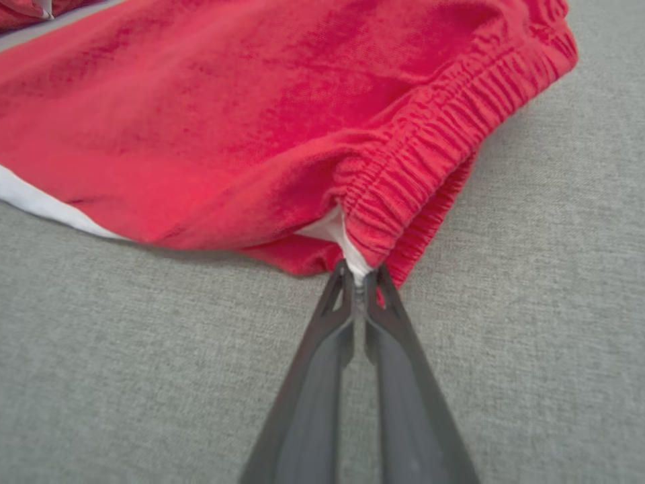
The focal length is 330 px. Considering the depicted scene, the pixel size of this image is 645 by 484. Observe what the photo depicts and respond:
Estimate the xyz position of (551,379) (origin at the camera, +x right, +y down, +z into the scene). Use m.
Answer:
(0.069, 0.041, 0.093)

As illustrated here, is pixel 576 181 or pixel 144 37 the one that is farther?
pixel 144 37

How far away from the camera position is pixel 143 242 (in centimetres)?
13.8

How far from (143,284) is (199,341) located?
0.04 metres

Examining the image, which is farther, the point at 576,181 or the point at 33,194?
the point at 33,194

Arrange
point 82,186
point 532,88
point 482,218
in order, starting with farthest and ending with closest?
point 82,186, point 482,218, point 532,88

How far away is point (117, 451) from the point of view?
0.354 feet

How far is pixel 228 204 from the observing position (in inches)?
4.50

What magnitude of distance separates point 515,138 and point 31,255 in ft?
0.73

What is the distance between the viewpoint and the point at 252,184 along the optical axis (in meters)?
0.11

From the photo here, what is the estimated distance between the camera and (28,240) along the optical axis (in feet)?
0.52

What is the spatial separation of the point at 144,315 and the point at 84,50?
13.2cm

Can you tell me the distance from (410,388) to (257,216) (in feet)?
0.23

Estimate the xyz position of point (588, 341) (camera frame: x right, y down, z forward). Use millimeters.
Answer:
(83, 31, 96)

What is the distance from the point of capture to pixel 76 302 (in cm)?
13.6

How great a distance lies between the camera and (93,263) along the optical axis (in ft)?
0.47

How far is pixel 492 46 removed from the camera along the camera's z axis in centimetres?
9.6

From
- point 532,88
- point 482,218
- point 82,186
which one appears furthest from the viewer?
point 82,186

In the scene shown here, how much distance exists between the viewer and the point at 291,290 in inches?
4.79

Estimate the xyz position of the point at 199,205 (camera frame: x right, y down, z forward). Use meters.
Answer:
(-0.045, -0.014, 0.126)

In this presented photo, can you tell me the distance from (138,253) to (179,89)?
0.07m

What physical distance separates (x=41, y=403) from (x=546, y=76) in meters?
0.20

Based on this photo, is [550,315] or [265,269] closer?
[550,315]
